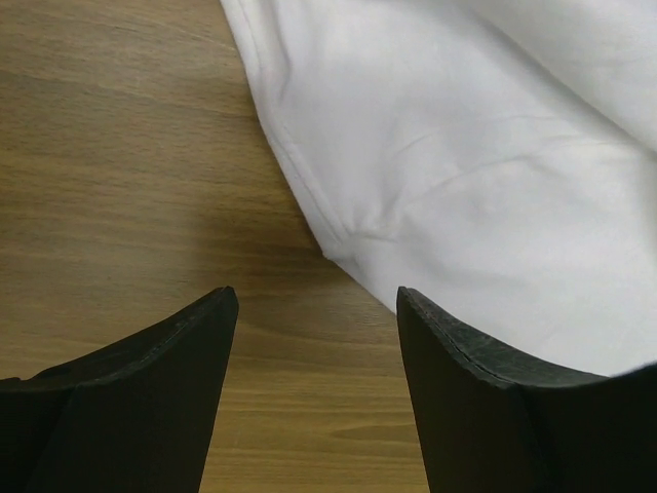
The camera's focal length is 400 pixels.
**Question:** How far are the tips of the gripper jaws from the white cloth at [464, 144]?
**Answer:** roughly 8.7 centimeters

